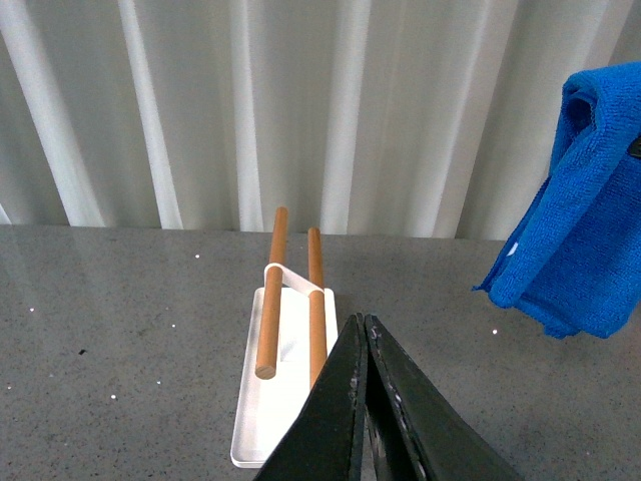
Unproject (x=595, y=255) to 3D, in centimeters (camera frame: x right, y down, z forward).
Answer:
(21.5, 0.6, 30.8)

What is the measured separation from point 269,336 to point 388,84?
0.45 metres

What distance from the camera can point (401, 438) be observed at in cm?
6.6

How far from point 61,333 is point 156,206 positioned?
301 mm

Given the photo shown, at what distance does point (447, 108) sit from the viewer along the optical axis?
1.987ft

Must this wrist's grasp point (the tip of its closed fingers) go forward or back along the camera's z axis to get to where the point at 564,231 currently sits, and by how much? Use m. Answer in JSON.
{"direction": "forward", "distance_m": 0.184}

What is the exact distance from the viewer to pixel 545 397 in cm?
43.8

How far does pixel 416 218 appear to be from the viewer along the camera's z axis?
2.374 feet

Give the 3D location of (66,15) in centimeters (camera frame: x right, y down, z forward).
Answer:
(-34.6, -31.6, 54.1)

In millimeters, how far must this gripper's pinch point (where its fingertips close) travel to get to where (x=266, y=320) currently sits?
223

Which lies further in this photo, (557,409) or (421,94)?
(421,94)

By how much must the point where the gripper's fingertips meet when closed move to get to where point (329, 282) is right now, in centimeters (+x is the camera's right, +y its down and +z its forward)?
(0.5, 3.1, 49.8)

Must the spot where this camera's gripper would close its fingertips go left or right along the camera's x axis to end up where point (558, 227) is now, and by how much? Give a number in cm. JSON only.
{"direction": "right", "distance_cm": 16.2}

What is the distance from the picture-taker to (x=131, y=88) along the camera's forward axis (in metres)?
0.60

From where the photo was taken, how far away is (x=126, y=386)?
0.42 m

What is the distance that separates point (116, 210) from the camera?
71.2 centimetres

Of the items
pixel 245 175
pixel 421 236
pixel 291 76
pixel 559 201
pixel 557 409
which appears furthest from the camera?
pixel 421 236

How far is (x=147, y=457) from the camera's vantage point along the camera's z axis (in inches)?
14.05

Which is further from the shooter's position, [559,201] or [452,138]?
[452,138]

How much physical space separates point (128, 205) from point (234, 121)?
267 millimetres

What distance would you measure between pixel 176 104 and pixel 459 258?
512 millimetres

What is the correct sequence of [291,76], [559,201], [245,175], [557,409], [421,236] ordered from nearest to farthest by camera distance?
[559,201], [557,409], [291,76], [245,175], [421,236]

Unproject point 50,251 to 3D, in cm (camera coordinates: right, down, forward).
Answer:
(-43.2, 0.7, 63.5)

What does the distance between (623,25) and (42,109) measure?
2.731 ft

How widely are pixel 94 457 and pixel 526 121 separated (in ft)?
2.33

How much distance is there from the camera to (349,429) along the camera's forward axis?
6.3 cm

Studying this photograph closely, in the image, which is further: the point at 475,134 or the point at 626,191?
the point at 475,134
